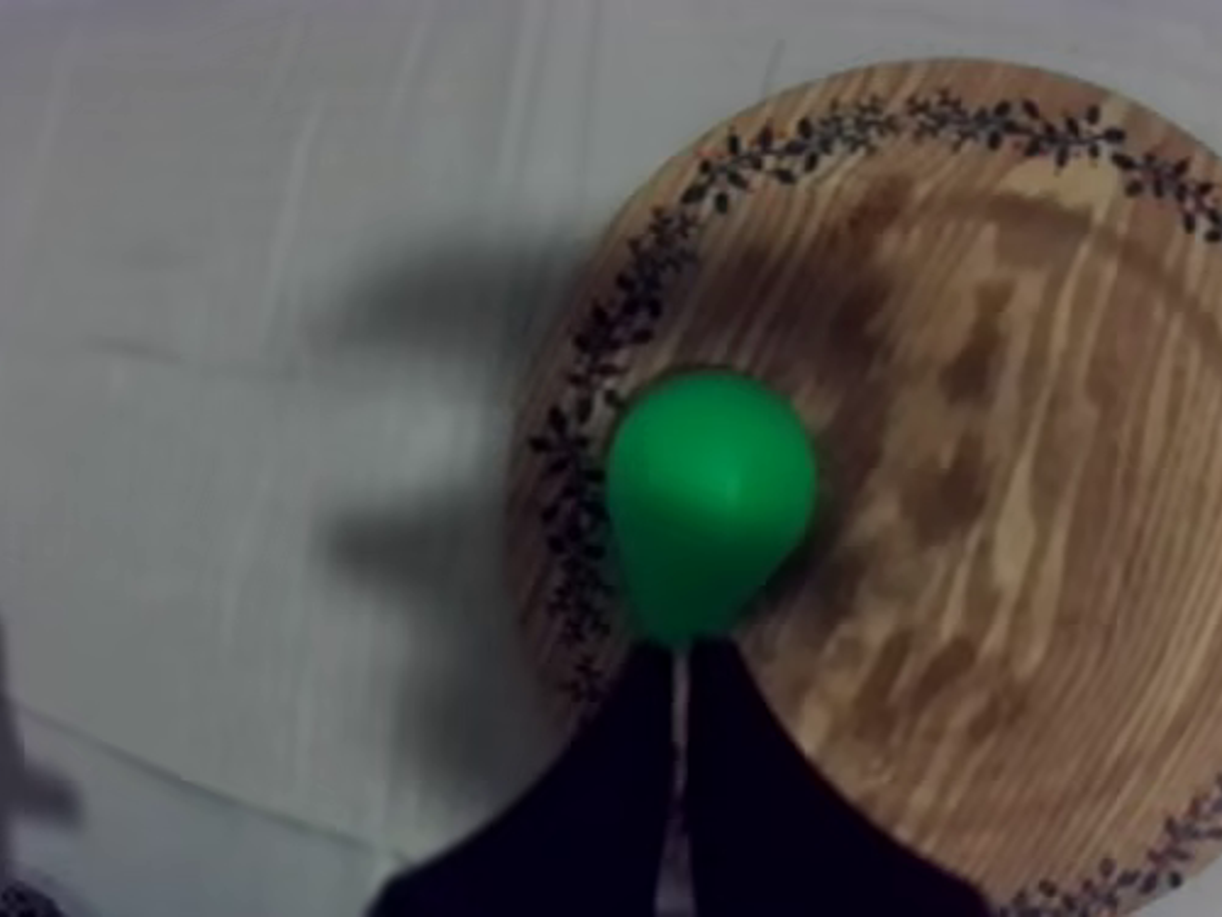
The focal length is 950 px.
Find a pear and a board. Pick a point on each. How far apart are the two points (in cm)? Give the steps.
Pear: at (711, 496), depth ≈ 25.4 cm
Board: at (1067, 440), depth ≈ 30.0 cm
Gap across the image ≈ 11.9 cm
Depth gap = 30.0 − 25.4 = 4.6 cm
Straight-line distance = √(gap across the image² + depth gap²) = √(11.9² + 4.6²) = 12.8 cm
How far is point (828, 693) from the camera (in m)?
0.305
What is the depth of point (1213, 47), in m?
0.299
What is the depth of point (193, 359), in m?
0.321
